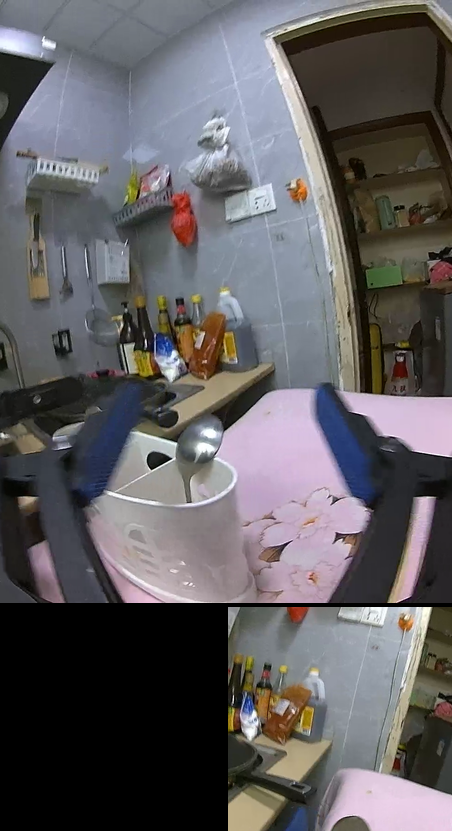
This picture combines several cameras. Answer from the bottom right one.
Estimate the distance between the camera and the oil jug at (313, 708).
Roughly 736 millimeters
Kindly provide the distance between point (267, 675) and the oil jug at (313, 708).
Roughly 246 millimeters
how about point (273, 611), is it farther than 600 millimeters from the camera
Yes
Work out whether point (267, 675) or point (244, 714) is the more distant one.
Point (267, 675)
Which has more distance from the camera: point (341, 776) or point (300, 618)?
Point (300, 618)
